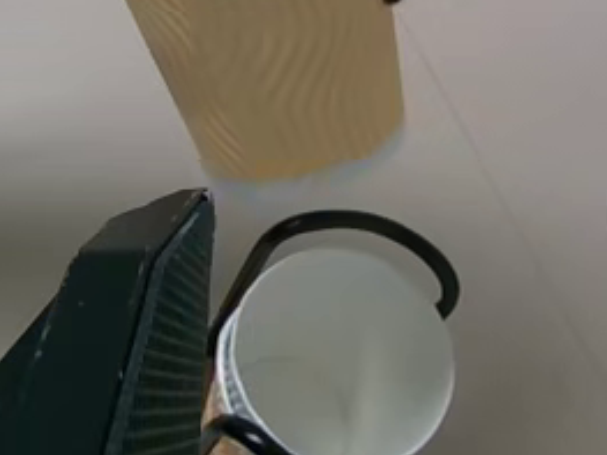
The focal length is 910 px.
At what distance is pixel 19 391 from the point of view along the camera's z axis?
6.9cm

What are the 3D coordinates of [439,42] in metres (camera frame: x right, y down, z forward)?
(0.076, -0.103, 0.501)

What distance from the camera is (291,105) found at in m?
0.22

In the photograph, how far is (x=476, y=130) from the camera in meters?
0.48

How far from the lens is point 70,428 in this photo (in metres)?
0.07

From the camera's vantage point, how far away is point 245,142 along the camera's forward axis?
230 millimetres

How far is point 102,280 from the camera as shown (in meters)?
0.08

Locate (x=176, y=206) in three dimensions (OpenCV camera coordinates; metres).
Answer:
(-0.013, -0.002, 0.094)

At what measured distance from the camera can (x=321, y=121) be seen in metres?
0.23

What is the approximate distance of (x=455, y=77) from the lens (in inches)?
19.44

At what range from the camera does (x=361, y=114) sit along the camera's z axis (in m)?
0.23

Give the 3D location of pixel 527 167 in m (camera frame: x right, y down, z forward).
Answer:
(0.118, -0.032, 0.478)
